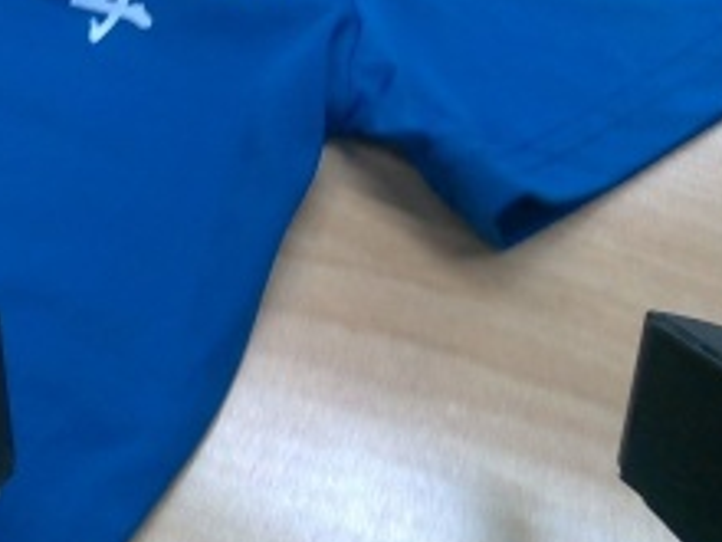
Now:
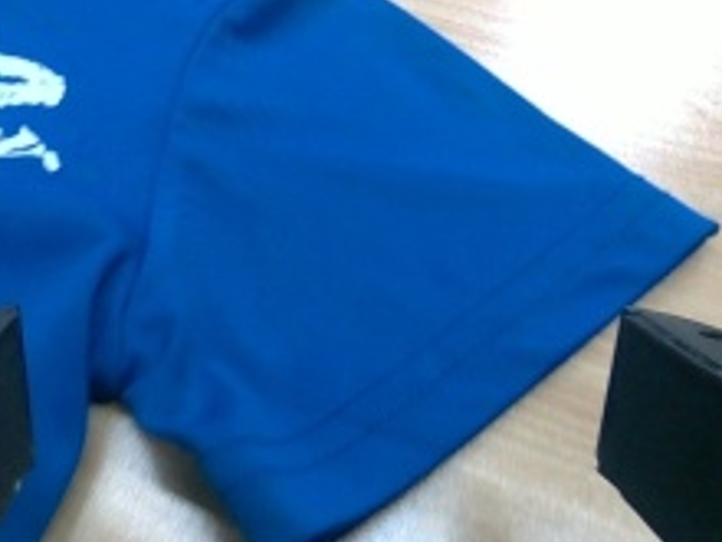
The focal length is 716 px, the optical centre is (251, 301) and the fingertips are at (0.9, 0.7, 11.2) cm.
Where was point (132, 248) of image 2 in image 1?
[350, 18]
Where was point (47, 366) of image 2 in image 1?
[284, 107]
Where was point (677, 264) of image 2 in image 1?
out of view
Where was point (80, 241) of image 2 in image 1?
[296, 26]
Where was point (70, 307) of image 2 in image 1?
[299, 66]
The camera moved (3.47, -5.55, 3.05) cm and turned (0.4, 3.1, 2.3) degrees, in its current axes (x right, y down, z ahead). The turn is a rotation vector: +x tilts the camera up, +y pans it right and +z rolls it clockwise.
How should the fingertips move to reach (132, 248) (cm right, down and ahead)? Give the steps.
In image 1: (350, 18)
Lens distortion: small
Without the rotation = (350, 18) rotated by (-0.4, -3.1, -2.3) degrees = (299, 22)
Parallax in y = 22 - 248 = -226 px
Pixels from centre = 22 - 301 = -279 px
Depth = (focal length * move down - pixels from centre * move ahead) / parallax = (716 * (-5.55) - (-279) * 3.05) / (-226) = (-3973.8 - (-850.95)) / (-226) = -3122.85 / (-226) = 13.8 cm
Right of the camera = (x - centre x) * depth / focal length = (132 - 251) * 13.8 / 716 = -2.3 cm
Down from the camera = (y - centre y) * depth / focal length = (248 - 301) * 13.8 / 716 = -1.0 cm
From the fingertips = (right, down, depth) - fingertips = (-2.3, -1.0, 13.8) - (0.9, 0.7, 11.2) = (-3.2, -1.7, 2.6) cm
Is that point where the fingertips would close? no
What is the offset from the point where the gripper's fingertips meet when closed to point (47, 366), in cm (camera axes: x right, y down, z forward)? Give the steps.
In image 1: (284, 107)
Lens distortion: small
Without the rotation = (284, 107) rotated by (-0.4, -3.1, -2.3) degrees = (238, 112)
Parallax in y = 112 - 366 = -254 px
Pixels from centre = 112 - 301 = -189 px
Depth = (focal length * move down - pixels from centre * move ahead) / parallax = (716 * (-5.55) - (-189) * 3.05) / (-254) = (-3973.8 - (-576.45)) / (-254) = -3397.35 / (-254) = 13.4 cm
Right of the camera = (x - centre x) * depth / focal length = (47 - 251) * 13.4 / 716 = -3.8 cm
Down from the camera = (y - centre y) * depth / focal length = (366 - 301) * 13.4 / 716 = 1.2 cm
From the fingertips = (right, down, depth) - fingertips = (-3.8, 1.2, 13.4) - (0.9, 0.7, 11.2) = (-4.7, 0.5, 2.2) cm
Is that point where the fingertips would close? no
